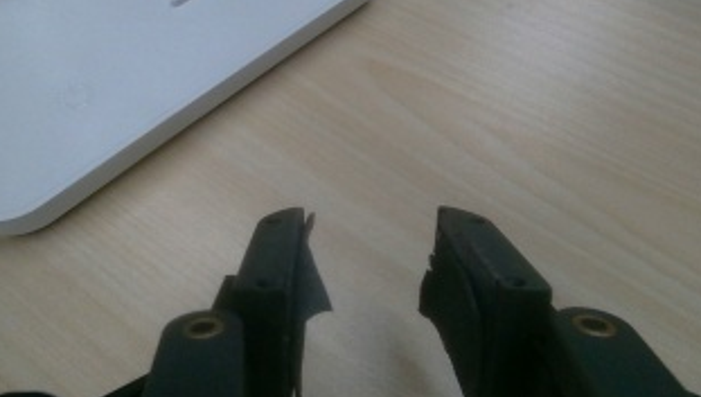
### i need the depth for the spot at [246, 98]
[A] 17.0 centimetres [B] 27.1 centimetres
[A]

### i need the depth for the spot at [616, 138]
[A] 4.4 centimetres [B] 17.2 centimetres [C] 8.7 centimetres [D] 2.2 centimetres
[B]

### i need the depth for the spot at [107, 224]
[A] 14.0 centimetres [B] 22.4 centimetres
[A]

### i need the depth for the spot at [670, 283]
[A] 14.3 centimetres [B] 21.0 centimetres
[A]

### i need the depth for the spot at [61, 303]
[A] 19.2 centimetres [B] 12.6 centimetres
[B]

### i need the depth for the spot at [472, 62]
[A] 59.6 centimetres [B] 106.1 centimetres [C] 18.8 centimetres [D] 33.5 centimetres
[C]

